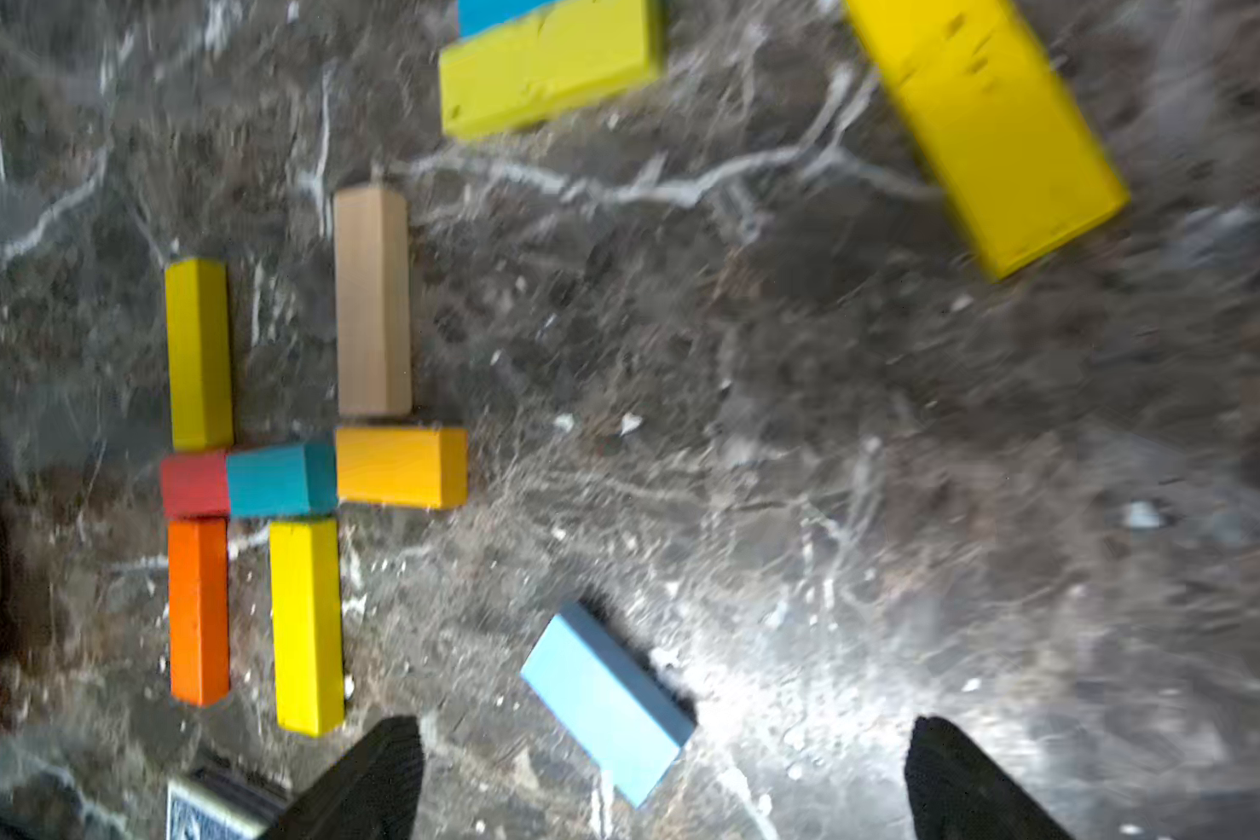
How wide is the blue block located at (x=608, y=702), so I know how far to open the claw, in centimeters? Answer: Around 3.3 cm, I'd say.
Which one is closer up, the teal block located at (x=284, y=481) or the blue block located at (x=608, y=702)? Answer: That's the blue block.
